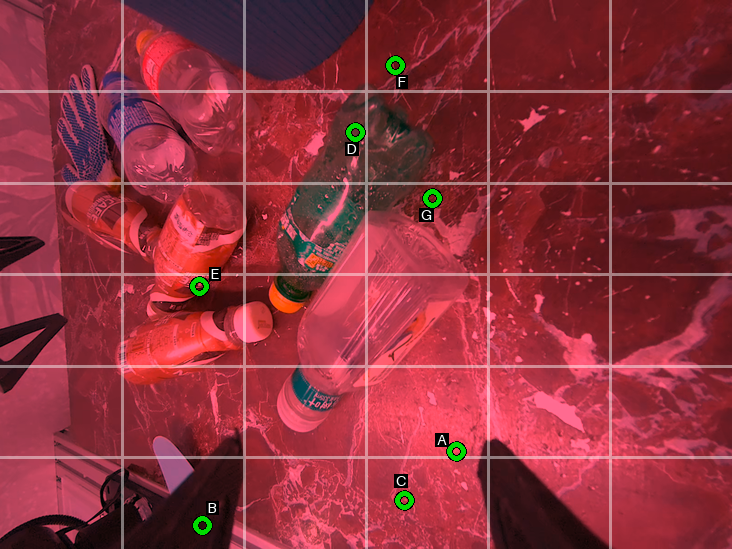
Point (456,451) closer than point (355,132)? No
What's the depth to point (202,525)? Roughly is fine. 7 centimeters
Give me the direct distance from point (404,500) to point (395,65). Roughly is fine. 30 centimeters
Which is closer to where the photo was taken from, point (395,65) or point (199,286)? Point (395,65)
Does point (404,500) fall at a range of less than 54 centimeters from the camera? Yes
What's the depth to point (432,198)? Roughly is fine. 21 centimeters
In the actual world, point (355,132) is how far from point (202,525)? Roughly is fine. 16 centimeters
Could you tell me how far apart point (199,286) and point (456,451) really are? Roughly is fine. 25 centimeters
